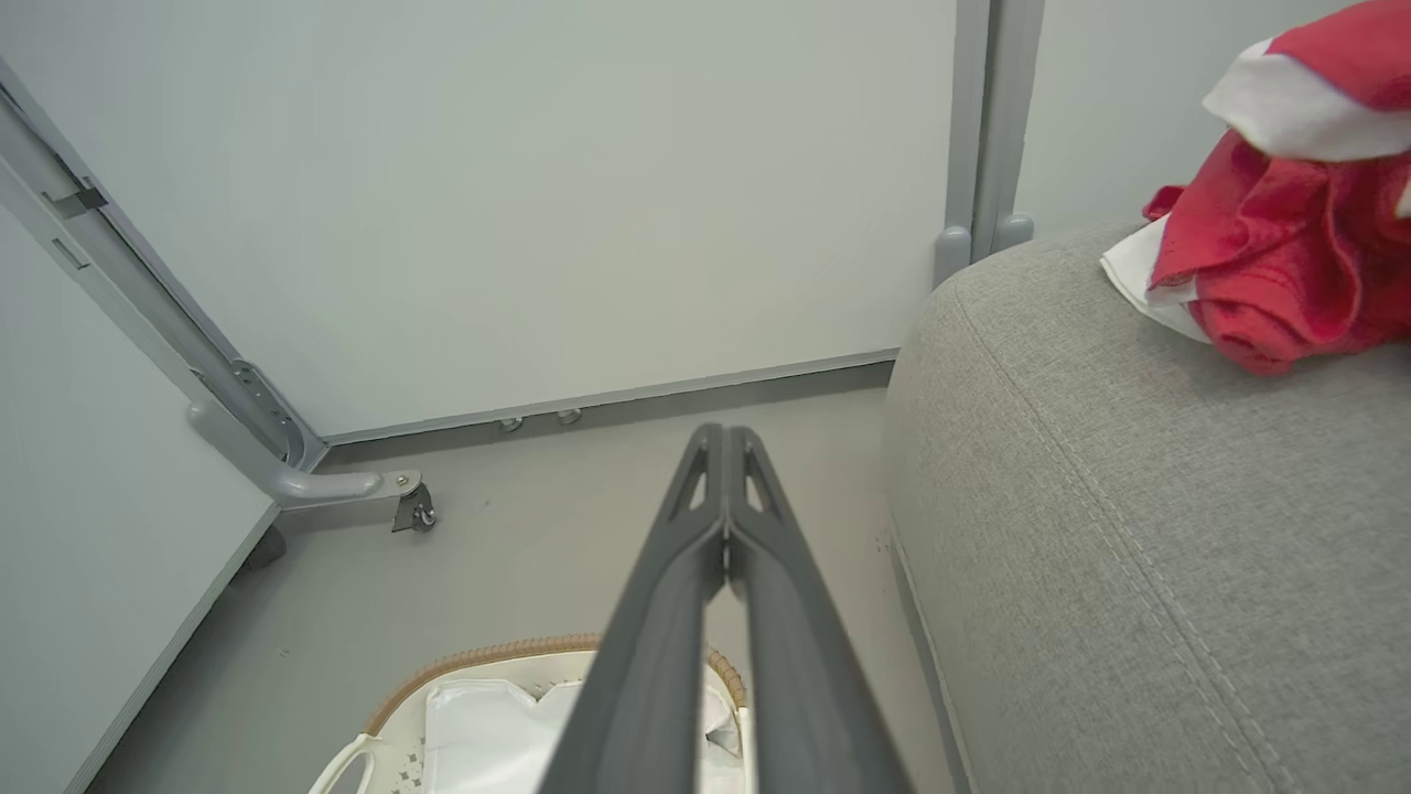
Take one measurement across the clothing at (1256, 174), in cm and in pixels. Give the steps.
Physical span ≈ 12.9 cm
Endpoints: (1256, 44), (1256, 373)
Span in pixels = 373 − 44 = 329 px
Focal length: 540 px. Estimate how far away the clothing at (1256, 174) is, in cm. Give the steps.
Distance from the camera = focal length × physical span ÷ span in pixels = 540 × 12.9 ÷ 329 = 21.2 cm
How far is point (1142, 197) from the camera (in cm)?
59.5
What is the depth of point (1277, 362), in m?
0.20
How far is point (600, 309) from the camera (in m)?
0.71
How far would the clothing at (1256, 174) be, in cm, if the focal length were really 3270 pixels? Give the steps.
Distance from the camera = focal length × physical span ÷ span in pixels = 3270 × 12.9 ÷ 329 = 128.2 cm
